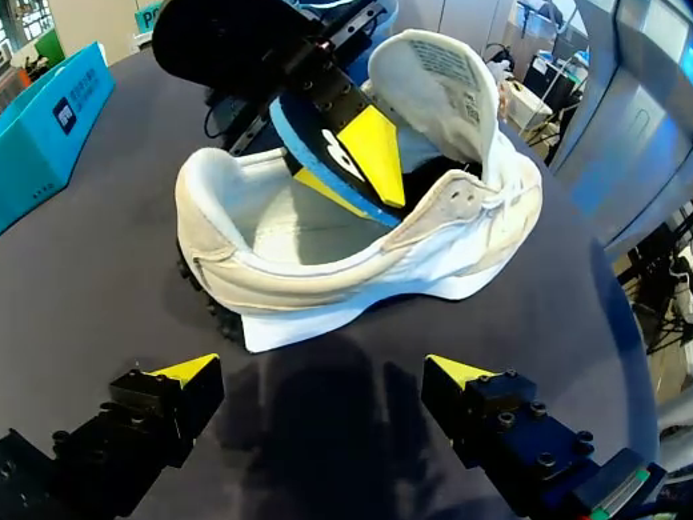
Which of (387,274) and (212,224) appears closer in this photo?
(212,224)

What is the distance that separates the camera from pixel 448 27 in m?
1.669

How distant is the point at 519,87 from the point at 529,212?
2.370 metres

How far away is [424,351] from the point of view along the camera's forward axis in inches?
7.29

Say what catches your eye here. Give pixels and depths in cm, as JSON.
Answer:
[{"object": "tongue", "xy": [440, 79], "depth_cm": 10.9}]

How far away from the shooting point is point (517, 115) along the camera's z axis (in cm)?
166.5

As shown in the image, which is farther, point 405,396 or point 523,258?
point 523,258

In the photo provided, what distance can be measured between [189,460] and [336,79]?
24.5cm

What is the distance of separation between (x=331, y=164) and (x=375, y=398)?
0.145 metres

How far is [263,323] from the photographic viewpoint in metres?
0.158

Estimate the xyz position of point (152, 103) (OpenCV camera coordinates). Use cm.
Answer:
(-31.2, -25.7, 32.7)

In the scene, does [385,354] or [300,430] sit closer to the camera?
[300,430]

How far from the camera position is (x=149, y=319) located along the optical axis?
0.580 feet

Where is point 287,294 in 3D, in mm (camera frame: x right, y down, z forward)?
(-25, 15, 117)

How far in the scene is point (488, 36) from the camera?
5.409ft

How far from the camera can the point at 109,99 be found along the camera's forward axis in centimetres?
35.1

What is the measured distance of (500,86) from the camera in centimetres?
161.4

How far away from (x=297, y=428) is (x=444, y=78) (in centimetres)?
21.3
